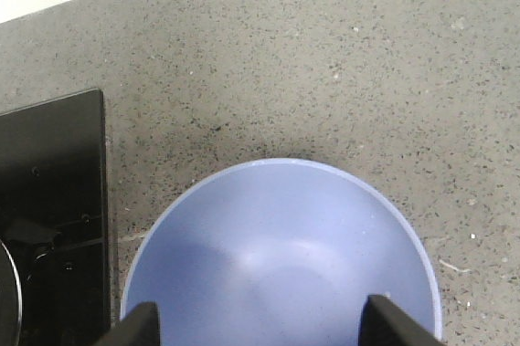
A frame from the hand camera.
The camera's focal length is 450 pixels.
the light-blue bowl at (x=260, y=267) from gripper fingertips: 165 mm
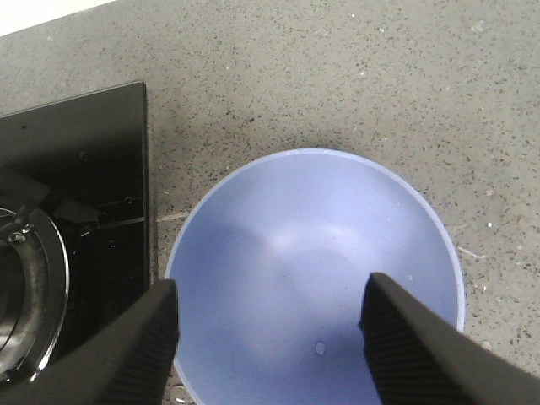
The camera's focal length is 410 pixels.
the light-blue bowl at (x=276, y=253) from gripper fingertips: 165 mm
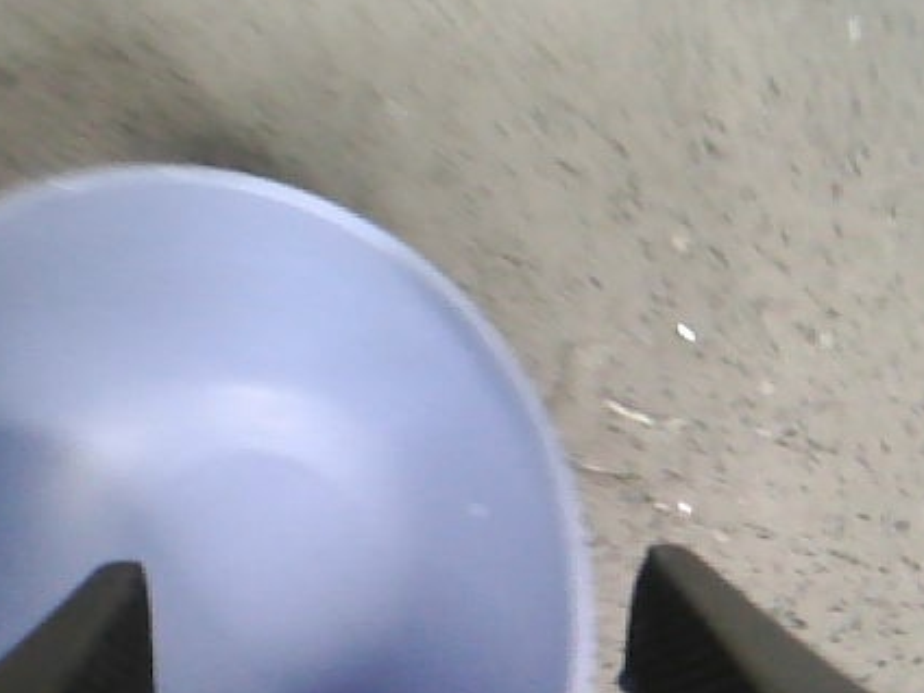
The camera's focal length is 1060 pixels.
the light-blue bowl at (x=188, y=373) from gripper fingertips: 140 mm
